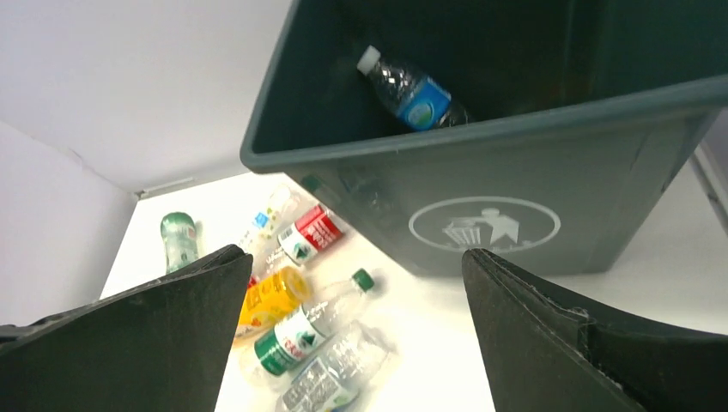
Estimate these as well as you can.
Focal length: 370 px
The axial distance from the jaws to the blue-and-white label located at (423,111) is 30.8 cm.
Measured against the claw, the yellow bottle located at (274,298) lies left.
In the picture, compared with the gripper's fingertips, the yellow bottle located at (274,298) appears lower.
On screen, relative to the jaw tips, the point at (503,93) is higher.
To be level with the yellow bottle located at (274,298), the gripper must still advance 16.3 cm.
